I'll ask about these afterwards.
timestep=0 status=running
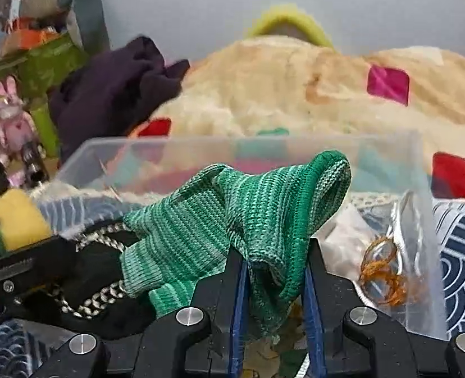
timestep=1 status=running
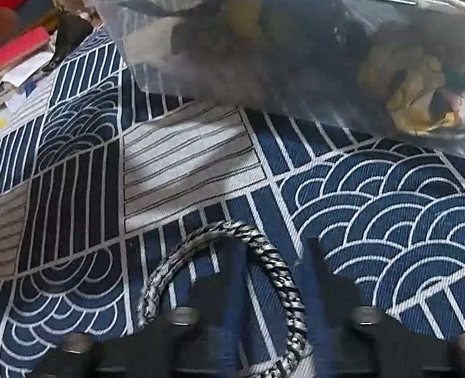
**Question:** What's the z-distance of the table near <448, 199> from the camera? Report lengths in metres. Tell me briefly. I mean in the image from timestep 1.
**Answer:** About 0.115 m from the camera.

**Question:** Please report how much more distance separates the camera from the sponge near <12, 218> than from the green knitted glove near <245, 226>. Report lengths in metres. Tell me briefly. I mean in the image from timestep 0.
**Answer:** Roughly 0.029 m farther from the camera.

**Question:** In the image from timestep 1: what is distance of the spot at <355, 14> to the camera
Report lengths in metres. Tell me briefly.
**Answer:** It's 0.098 m away.

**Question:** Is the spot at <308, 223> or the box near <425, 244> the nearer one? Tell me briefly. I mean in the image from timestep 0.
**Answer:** The nearer one is the spot at <308, 223>.

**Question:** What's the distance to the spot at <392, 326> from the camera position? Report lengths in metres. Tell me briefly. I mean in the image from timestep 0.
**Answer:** It's about 0.070 m away.

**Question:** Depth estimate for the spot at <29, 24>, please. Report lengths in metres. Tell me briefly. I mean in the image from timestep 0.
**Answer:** Somewhere near 1.356 m.

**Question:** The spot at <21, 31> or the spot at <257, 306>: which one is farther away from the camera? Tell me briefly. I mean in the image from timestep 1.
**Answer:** The spot at <21, 31>, I'd say.

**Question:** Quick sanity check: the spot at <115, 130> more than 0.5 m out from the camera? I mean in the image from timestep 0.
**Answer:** yes

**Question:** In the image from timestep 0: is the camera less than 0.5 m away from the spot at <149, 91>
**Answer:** no

